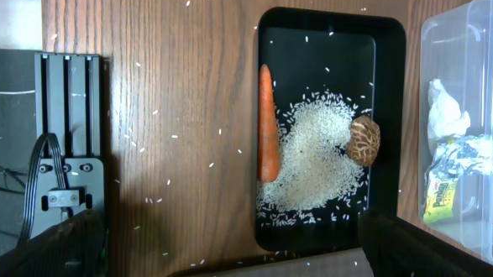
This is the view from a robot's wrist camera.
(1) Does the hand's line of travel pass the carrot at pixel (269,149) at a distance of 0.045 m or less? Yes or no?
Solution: No.
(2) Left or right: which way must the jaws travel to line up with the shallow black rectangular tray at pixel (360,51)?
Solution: Right, judging by the image.
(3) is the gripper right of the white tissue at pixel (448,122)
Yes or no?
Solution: No.
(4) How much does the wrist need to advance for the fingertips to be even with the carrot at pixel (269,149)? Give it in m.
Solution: Around 0.195 m forward.
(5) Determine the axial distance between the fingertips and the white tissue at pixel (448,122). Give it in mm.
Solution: About 258 mm along the axis.
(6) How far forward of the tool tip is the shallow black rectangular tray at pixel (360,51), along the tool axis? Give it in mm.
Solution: About 287 mm along the axis.
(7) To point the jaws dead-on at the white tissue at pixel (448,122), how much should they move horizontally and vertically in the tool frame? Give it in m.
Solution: Move the gripper 0.292 m right and 0.083 m down.
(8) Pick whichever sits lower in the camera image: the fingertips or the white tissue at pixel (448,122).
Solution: The fingertips are lower in the camera image.
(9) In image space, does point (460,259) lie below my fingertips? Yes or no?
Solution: Yes.
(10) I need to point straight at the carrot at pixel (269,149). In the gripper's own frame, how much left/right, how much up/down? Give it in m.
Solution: Aligning the claw with the carrot at pixel (269,149) in the end effector's frame takes 0.043 m right and 0.087 m down.
